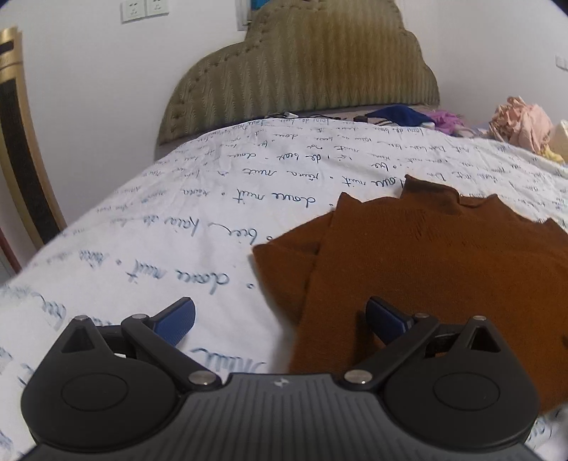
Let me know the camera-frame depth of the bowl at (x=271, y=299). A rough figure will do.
no bowl visible

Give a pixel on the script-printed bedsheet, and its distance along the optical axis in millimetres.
(x=142, y=227), 250 millimeters

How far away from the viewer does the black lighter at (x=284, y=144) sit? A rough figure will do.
not in this picture

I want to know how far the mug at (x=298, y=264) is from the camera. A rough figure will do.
can't see any mug

